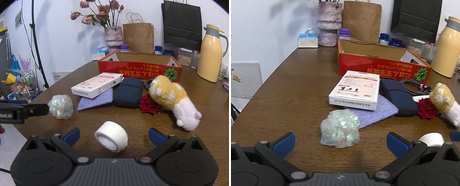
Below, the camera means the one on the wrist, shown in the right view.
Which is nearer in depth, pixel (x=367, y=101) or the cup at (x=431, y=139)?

The cup at (x=431, y=139) is closest.

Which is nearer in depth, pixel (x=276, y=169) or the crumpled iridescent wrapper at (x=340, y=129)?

Pixel (x=276, y=169) is closest.

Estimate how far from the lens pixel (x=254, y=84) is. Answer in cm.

That's 95.4 cm.

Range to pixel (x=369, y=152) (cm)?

Looks like 21.9 cm.

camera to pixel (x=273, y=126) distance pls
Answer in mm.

I'd say 238 mm.

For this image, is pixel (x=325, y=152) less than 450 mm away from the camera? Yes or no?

Yes.

